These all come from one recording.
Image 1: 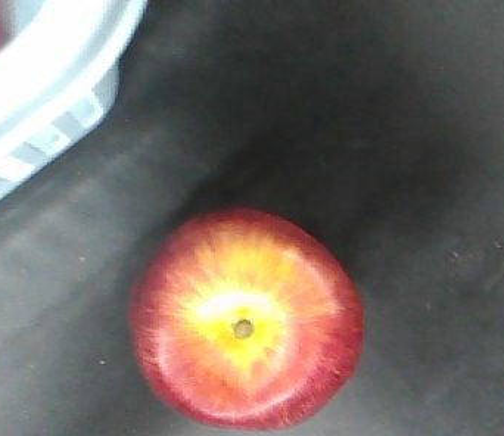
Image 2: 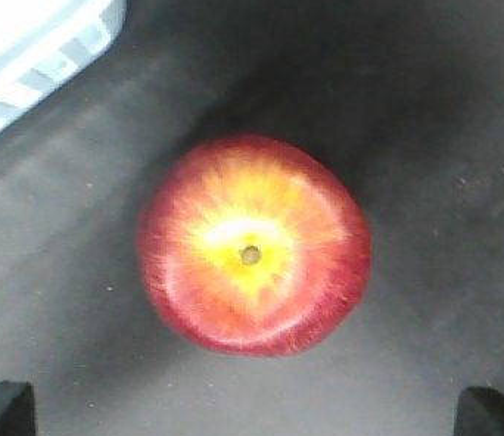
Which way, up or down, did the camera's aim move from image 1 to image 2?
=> down
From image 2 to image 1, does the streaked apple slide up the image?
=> no
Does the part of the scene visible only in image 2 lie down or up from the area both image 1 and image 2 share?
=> down
